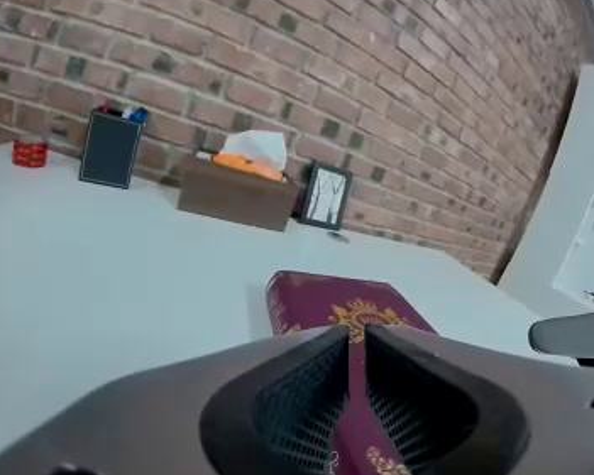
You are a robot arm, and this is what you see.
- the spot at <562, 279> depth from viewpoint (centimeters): 80.8
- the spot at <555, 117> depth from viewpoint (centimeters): 74.8
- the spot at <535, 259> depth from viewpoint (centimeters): 85.3
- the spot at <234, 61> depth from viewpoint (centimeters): 44.0
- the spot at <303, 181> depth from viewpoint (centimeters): 59.4
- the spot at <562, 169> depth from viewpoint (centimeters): 73.8
